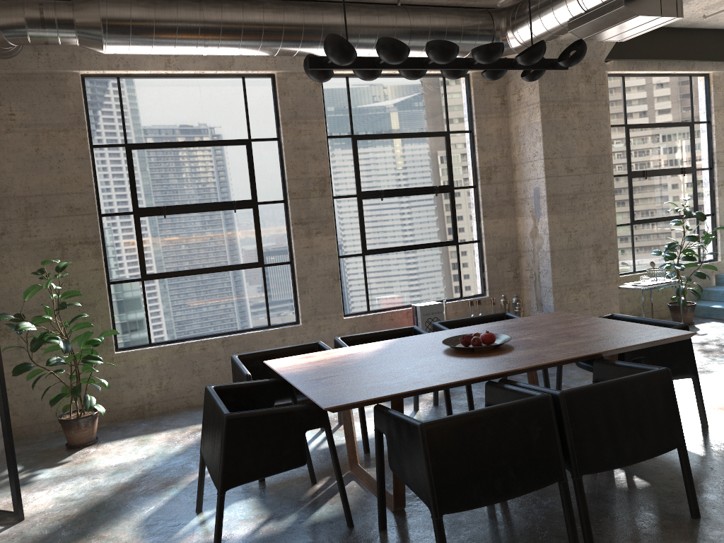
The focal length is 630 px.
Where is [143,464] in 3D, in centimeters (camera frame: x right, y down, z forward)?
(-160, 141, 457)

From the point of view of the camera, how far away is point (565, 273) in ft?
22.6

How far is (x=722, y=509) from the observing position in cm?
318

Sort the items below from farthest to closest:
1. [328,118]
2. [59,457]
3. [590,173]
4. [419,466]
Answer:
1. [590,173]
2. [328,118]
3. [59,457]
4. [419,466]

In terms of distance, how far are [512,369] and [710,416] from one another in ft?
6.86

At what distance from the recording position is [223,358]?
6123mm

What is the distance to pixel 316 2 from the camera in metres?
5.69

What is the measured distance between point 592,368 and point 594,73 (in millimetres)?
3853

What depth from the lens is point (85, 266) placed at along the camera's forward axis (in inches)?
222

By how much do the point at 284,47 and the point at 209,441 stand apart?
364cm

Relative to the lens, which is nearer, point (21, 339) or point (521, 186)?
point (21, 339)

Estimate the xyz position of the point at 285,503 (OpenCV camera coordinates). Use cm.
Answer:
(-45, 137, 372)

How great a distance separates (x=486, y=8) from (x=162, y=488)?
5716mm

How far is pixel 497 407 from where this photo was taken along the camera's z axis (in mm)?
2818

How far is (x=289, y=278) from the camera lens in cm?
641

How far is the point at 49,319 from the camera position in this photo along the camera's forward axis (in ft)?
16.2

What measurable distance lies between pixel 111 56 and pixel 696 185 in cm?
734

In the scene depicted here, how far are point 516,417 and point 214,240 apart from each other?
403 cm

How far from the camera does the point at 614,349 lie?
3595mm

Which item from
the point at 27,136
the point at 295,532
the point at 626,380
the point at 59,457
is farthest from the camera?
the point at 27,136

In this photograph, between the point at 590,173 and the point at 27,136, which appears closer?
the point at 27,136

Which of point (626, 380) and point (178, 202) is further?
point (178, 202)

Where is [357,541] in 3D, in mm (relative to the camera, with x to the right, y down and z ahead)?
(-23, 1375, 3197)
